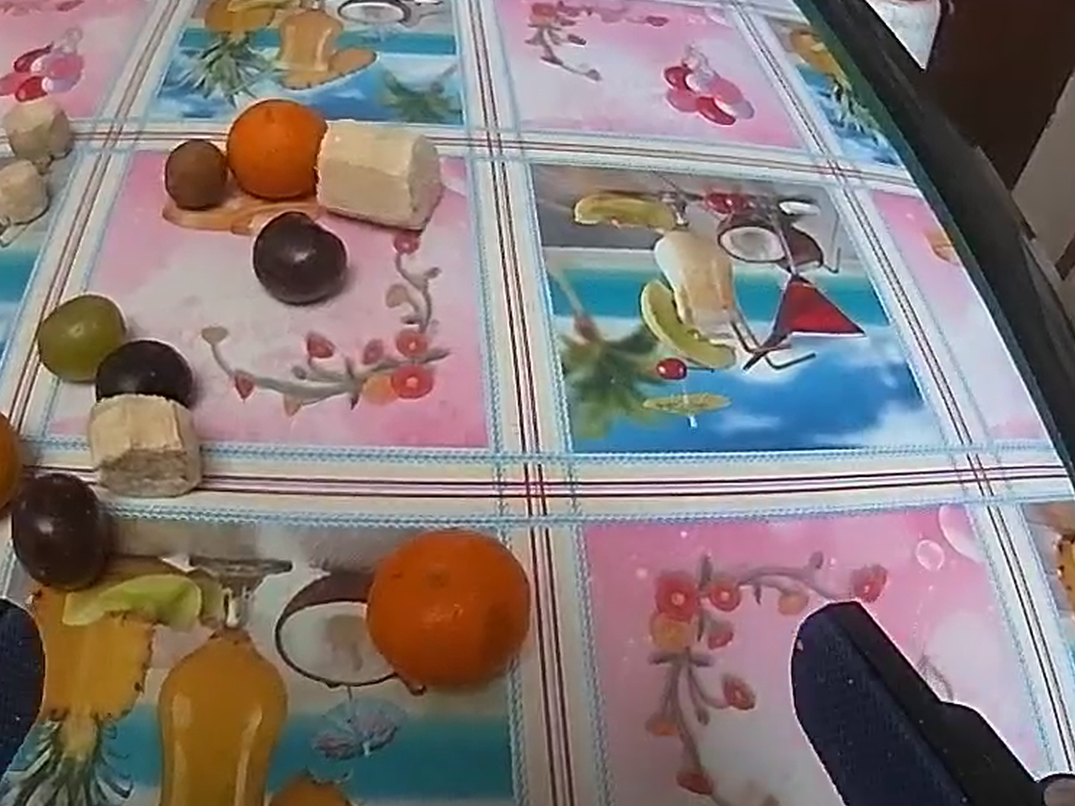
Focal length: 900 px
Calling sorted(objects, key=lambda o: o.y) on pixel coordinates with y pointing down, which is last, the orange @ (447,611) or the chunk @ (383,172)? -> The orange
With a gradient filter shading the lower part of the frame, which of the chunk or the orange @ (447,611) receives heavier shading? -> The orange
